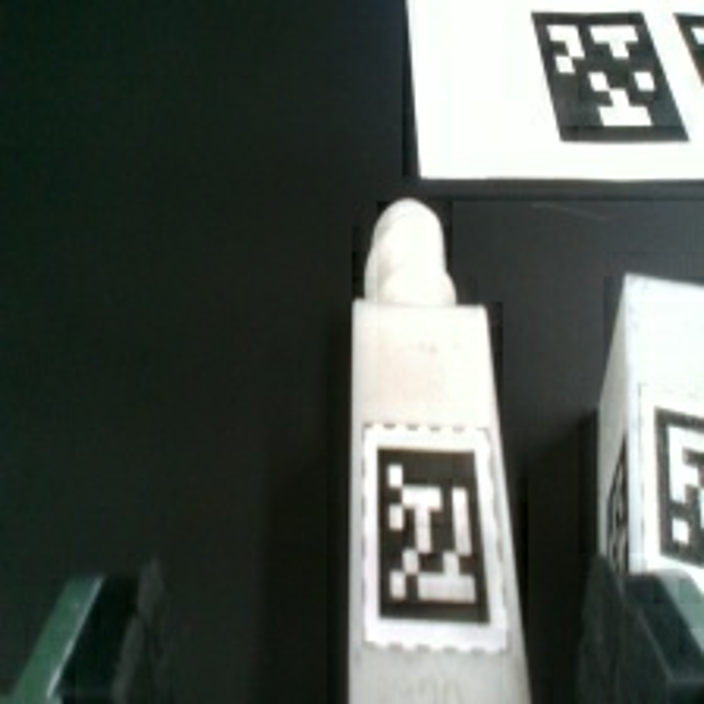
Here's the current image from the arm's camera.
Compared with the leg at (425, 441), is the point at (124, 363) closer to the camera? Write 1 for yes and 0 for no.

0

